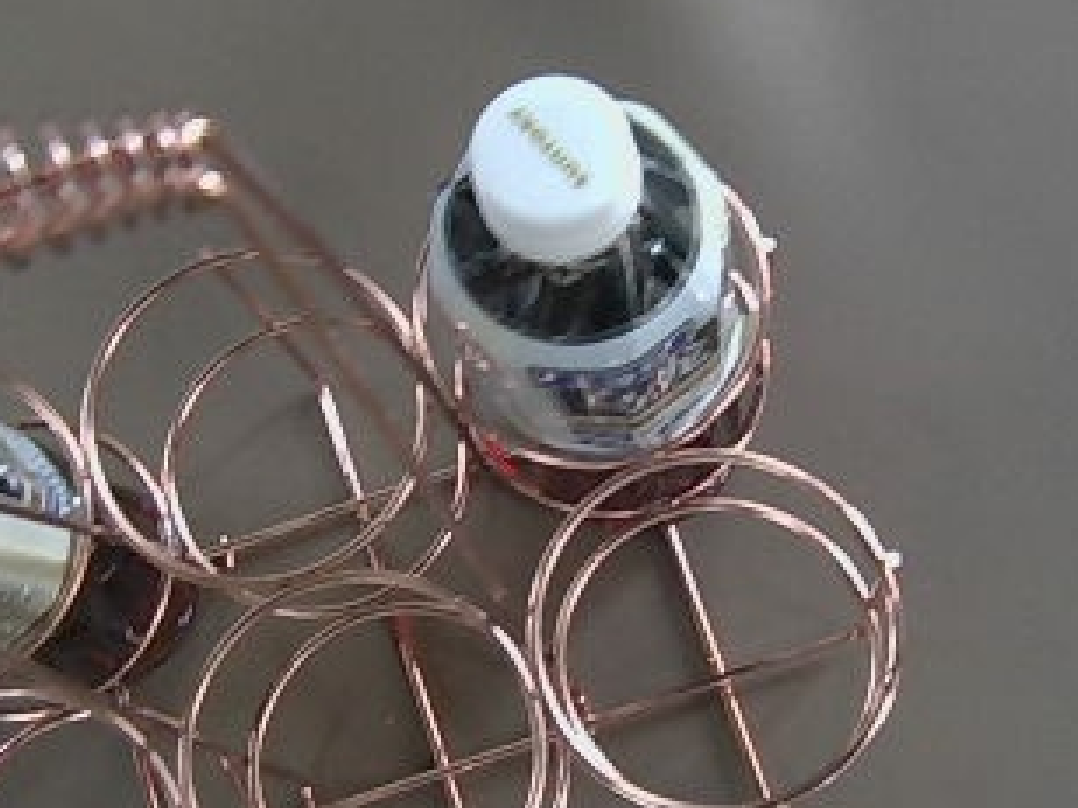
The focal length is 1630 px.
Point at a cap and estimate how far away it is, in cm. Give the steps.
Pixel: (551, 141)
Endpoints: (554, 78), (554, 264)
Span in the image = 264 - 78 = 186 px
Real span ≈ 3.3 cm
Distance from the camera = focal length × real span / span in the image = 1630 × 3.3 / 186 = 28.9 cm
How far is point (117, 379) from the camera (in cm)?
52.3
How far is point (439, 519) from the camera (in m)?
0.504
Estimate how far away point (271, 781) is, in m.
0.493
